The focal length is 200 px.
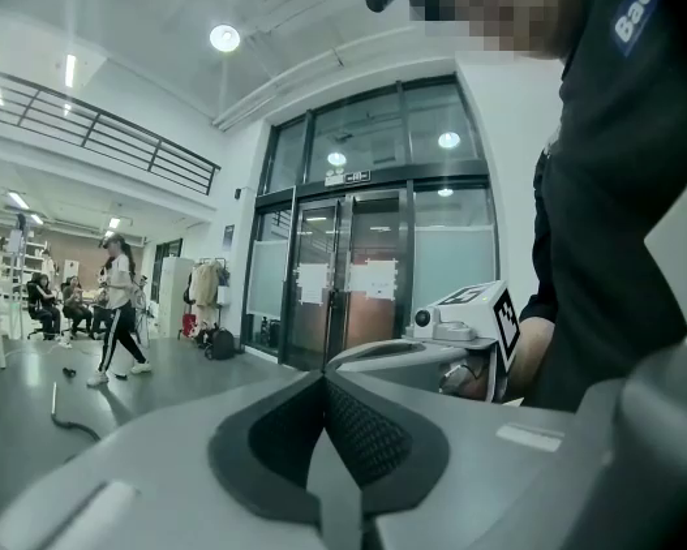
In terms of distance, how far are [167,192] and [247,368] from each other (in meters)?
3.134

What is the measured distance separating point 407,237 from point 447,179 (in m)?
0.869

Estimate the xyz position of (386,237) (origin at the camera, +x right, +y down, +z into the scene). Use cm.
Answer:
(51.0, -43.8, 229.2)

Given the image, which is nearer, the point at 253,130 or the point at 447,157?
the point at 447,157

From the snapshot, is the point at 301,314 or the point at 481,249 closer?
the point at 481,249

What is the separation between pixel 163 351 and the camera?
2126 millimetres

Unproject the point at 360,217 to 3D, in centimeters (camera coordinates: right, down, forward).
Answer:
(22.1, -73.9, 245.4)

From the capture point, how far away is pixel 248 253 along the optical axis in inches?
123.90

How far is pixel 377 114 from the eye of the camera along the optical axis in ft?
8.696

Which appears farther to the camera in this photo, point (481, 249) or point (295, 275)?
point (295, 275)

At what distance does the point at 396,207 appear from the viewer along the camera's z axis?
2285 millimetres

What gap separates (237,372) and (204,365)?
0.497 metres

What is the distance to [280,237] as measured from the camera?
10.092ft

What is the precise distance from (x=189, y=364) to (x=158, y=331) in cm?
218.1

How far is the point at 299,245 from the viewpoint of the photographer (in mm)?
2787

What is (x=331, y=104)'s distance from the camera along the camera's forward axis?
2.967 metres

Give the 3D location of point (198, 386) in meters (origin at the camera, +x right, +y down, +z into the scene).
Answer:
(-1.491, 1.185, 1.572)

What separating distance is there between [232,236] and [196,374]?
2.216m

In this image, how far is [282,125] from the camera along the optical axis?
11.059 ft

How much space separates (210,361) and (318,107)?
184.26 inches

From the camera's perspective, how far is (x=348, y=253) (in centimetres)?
243.2
